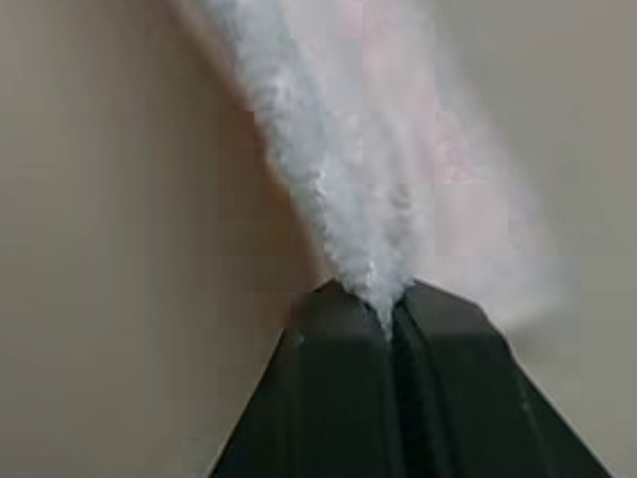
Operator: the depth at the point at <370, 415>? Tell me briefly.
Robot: I'd say 68 millimeters.
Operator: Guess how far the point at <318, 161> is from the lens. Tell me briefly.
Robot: 93 millimeters.
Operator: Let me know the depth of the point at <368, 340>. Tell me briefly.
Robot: Looks like 77 millimeters.
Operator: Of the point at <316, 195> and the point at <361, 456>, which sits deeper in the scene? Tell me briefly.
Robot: The point at <316, 195> is more distant.
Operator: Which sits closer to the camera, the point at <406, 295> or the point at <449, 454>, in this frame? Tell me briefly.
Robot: the point at <449, 454>
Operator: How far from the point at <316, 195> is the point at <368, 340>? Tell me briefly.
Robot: 26 millimeters or so.
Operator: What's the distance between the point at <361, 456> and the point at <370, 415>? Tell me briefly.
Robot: Roughly 4 millimeters.
